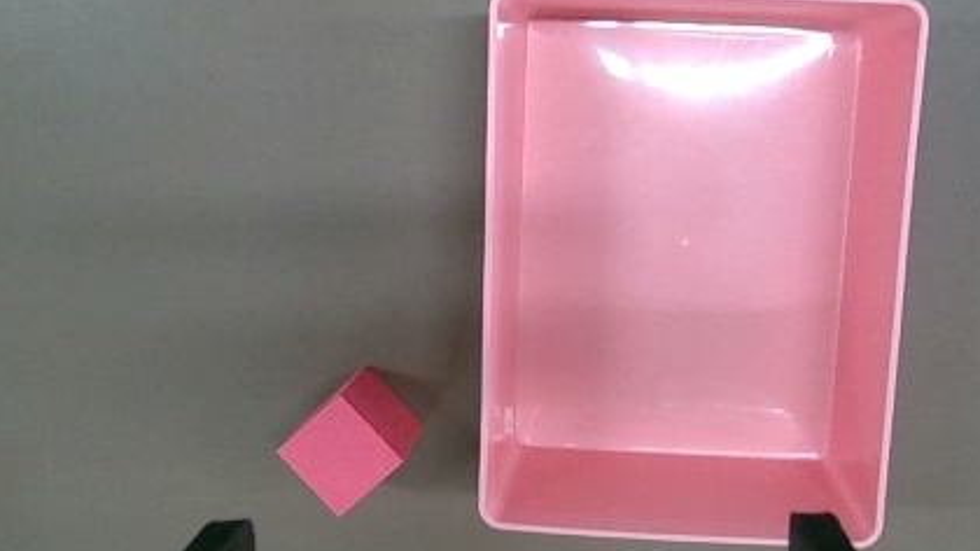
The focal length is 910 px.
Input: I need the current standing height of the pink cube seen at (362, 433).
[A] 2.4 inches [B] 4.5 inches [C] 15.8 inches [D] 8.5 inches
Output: [A] 2.4 inches
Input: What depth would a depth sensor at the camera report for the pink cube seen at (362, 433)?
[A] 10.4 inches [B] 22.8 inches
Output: [B] 22.8 inches
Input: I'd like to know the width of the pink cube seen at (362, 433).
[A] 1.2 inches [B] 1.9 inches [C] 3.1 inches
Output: [C] 3.1 inches
